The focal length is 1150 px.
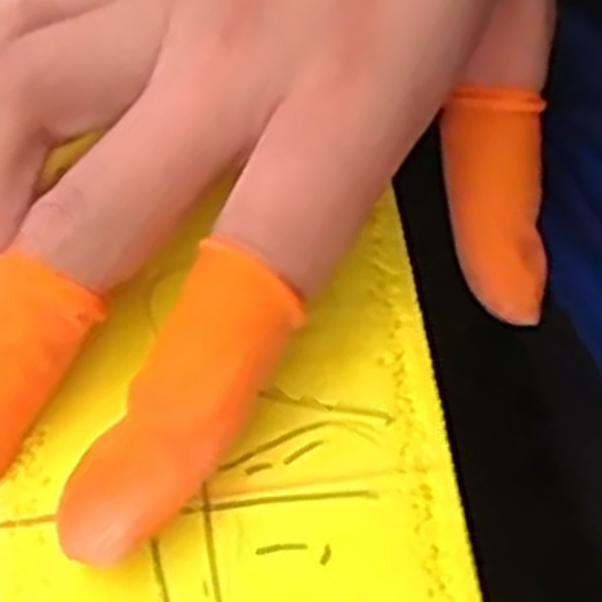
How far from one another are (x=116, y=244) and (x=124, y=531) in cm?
4.7

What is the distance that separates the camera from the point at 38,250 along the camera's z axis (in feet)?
0.654

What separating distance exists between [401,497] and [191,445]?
4.0 cm

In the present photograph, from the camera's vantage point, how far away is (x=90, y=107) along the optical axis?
0.215 metres

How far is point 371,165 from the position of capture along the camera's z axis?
0.207m

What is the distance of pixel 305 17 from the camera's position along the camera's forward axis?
207mm

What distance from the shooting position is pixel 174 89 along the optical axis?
0.211 meters

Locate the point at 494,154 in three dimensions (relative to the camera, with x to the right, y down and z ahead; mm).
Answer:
(40, -30, 238)

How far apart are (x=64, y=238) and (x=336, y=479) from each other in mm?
64

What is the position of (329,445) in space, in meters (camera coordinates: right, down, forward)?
(0.005, 0.026, 0.213)

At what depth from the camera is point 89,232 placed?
0.199m

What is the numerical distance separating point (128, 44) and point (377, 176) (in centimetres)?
5.4

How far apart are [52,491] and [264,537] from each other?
1.51 inches

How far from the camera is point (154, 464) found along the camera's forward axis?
195 millimetres

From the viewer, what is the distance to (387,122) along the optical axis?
0.206 meters

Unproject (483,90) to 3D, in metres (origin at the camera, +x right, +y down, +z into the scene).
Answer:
(0.037, -0.043, 0.232)

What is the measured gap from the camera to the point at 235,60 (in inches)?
8.24
